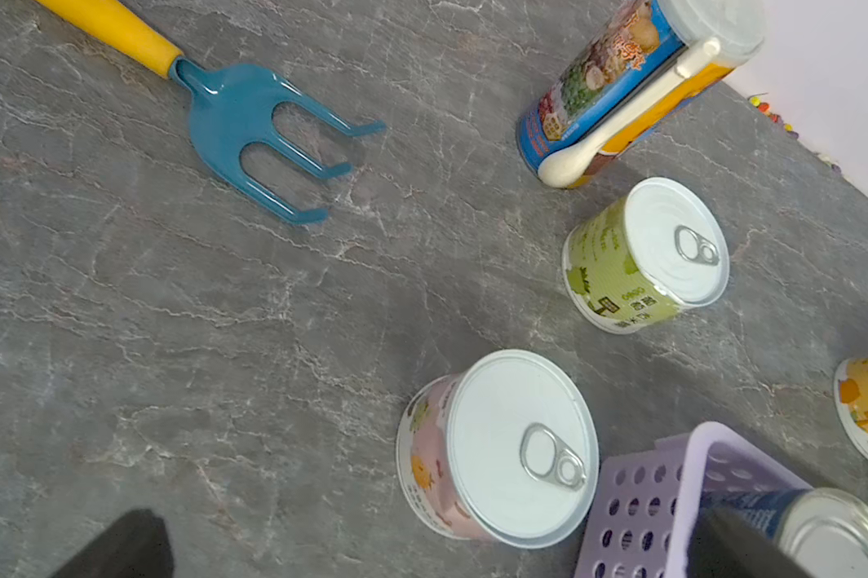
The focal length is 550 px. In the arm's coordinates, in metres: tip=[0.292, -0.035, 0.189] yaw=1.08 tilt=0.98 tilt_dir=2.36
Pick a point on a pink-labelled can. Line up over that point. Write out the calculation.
Pink-labelled can: pixel (497, 439)
Where the gripper would land: (259, 521)
Offset right in the picture ≈ 0.087 m
Offset up in the picture ≈ 0.030 m
Picture right, in the arm's axes = (cos(yaw), sin(yaw)) = (cos(1.08), sin(1.08)) = (0.471, 0.882)
Picture up, in the arm's axes = (-sin(yaw), cos(yaw)) = (-0.882, 0.471)
Move = offset right * picture right + offset up * picture up = 0.087 * (0.471, 0.882) + 0.030 * (-0.882, 0.471) = (0.015, 0.091) m
New position = tip + move = (0.292, -0.035) + (0.015, 0.091) = (0.307, 0.056) m
Distance to move = sqrt(0.015^2 + 0.091^2) = 0.092 m
Already lined up (within 0.02 m)? 0.092 >= 0.02, so no
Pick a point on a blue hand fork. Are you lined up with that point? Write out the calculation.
Blue hand fork: pixel (236, 96)
Where the gripper would land: (259, 521)
Offset right in the picture ≈ -0.039 m
Offset up in the picture ≈ 0.198 m
Picture right, in the arm's axes = (cos(yaw), sin(yaw)) = (cos(1.08), sin(1.08)) = (0.471, 0.882)
Picture up, in the arm's axes = (-sin(yaw), cos(yaw)) = (-0.882, 0.471)
Move = offset right * picture right + offset up * picture up = -0.039 * (0.471, 0.882) + 0.198 * (-0.882, 0.471) = (-0.193, 0.059) m
New position = tip + move = (0.292, -0.035) + (-0.193, 0.059) = (0.099, 0.024) m
Distance to move = sqrt((-0.193)^2 + 0.059^2) = 0.202 m
Lined up (within 0.02 m)? 0.202 >= 0.02, so no
